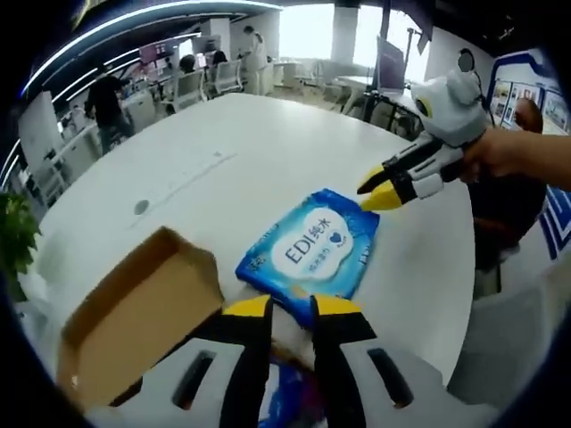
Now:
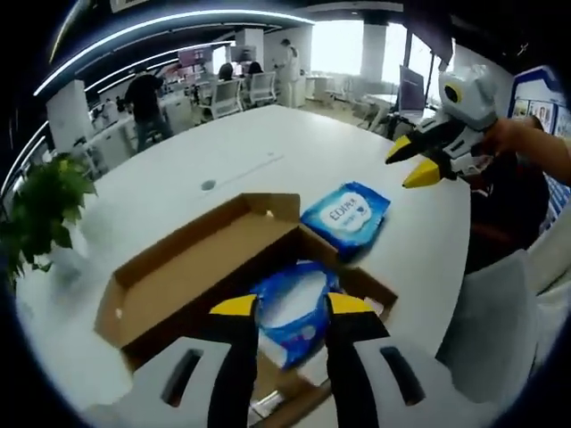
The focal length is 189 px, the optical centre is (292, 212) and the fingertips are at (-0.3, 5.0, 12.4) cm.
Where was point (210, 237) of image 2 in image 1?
[135, 291]
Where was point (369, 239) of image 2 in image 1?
[351, 288]
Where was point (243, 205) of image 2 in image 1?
[167, 243]
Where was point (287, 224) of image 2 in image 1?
[210, 294]
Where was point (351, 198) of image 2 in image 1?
[322, 218]
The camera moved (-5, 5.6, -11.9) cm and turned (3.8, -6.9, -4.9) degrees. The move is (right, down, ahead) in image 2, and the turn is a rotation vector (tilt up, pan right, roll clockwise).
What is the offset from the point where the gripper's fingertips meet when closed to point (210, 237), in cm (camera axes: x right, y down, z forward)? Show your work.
Match in image 1: (135, 291)
Lens distortion: too large to triangulate
Depth ≈ 30.5 cm
Right of the camera ≈ -14.3 cm
Down from the camera ≈ 4.3 cm
From the fingertips = (right, down, depth) − fingertips = (-14.3, 4.3, 30.5) − (-0.3, 5.0, 12.4) = (-14.0, -0.7, 18.1) cm
If I closed now, would that point be between the fingertips? no
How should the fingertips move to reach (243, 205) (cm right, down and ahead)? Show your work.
Match in image 1: (167, 243)
Lens distortion: too large to triangulate
Depth ≈ 34.9 cm
Right of the camera ≈ -9.3 cm
Down from the camera ≈ -1.4 cm
From the fingertips = (right, down, depth) − fingertips = (-9.3, -1.4, 34.9) − (-0.3, 5.0, 12.4) = (-9.0, -6.4, 22.5) cm
If I closed now, would that point be between the fingertips? no
